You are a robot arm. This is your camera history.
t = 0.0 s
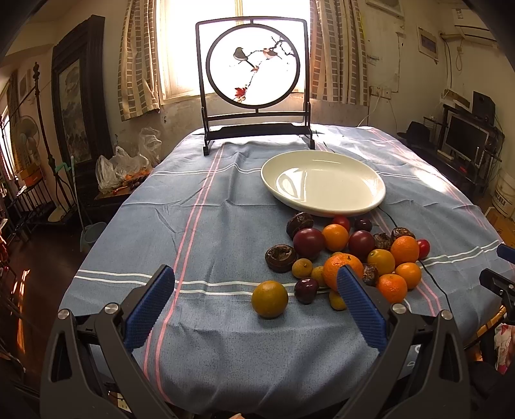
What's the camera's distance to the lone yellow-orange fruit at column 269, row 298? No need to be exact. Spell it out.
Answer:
Seventeen centimetres.
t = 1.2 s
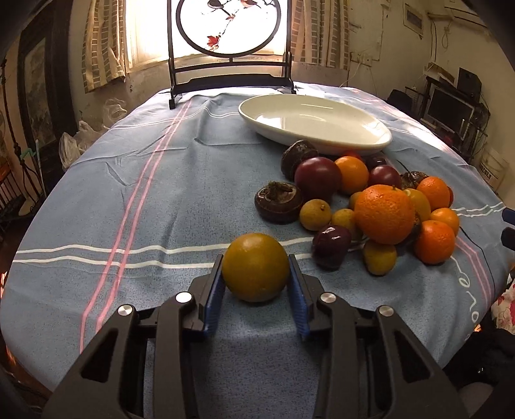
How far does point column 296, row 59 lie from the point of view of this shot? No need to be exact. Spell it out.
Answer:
Eighty-nine centimetres.
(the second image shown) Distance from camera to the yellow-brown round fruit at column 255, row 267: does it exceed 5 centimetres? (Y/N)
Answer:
Y.
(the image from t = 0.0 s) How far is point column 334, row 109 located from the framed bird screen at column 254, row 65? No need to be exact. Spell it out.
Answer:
Ninety centimetres.
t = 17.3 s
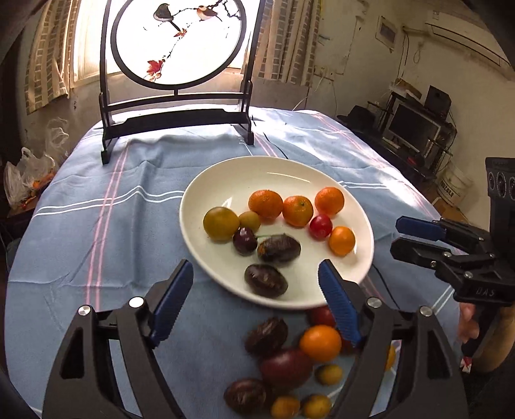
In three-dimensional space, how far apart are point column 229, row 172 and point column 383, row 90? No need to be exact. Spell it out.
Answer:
One hundred seventy-two centimetres.
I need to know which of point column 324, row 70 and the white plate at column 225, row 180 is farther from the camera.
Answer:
Point column 324, row 70.
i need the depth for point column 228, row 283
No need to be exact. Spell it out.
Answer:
Sixteen centimetres.
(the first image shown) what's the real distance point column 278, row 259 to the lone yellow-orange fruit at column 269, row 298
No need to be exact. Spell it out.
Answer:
Seven centimetres.
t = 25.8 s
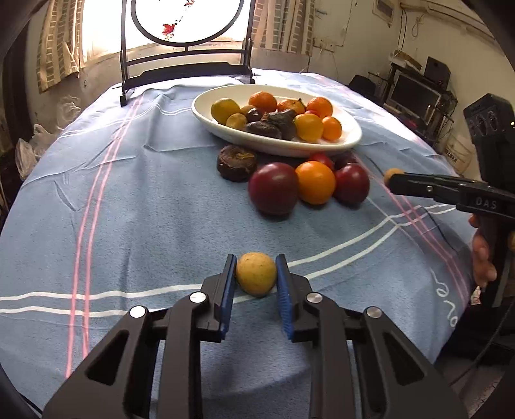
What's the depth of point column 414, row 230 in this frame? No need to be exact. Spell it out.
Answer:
Sixteen centimetres.
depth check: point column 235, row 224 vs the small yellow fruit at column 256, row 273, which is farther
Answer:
Point column 235, row 224.
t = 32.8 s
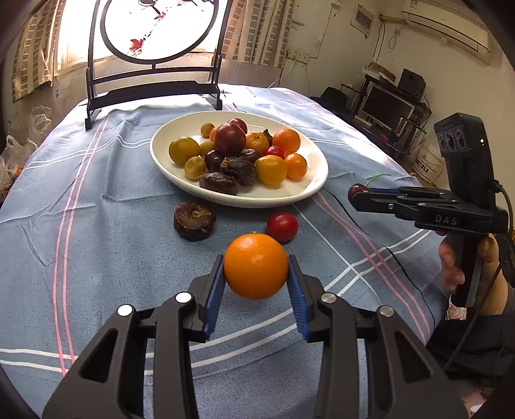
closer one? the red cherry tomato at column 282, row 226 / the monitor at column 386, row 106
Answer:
The red cherry tomato.
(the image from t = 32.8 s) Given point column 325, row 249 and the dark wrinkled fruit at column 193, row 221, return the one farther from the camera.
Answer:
Point column 325, row 249.
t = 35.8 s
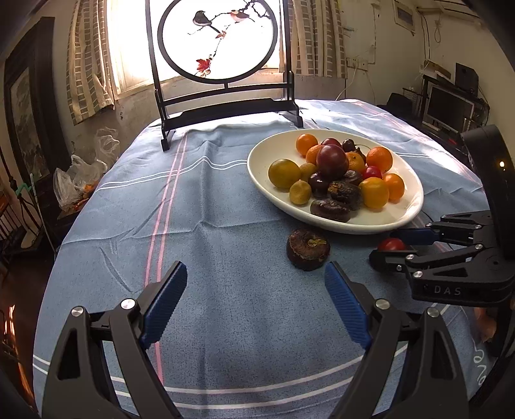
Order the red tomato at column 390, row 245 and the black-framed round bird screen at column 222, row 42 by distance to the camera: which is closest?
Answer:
The red tomato.
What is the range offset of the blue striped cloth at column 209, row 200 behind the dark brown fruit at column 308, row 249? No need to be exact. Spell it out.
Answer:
Seven centimetres.
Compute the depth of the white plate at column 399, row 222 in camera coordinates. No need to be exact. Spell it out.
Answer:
Sixteen centimetres.
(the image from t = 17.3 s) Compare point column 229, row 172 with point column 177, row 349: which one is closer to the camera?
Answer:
Point column 177, row 349.
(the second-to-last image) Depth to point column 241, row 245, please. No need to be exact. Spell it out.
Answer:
Ten centimetres.
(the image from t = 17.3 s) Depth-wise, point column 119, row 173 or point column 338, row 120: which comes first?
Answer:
Point column 119, row 173.
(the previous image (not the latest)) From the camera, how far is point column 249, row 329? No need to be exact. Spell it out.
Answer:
Thirteen centimetres.
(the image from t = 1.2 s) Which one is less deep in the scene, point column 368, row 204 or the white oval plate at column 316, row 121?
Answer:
Point column 368, row 204.
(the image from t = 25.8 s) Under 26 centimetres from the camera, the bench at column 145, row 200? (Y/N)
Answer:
Y.
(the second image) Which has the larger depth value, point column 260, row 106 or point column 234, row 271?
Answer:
Point column 260, row 106.
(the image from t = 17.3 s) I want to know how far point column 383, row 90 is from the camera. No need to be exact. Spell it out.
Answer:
One hundred eighteen centimetres.
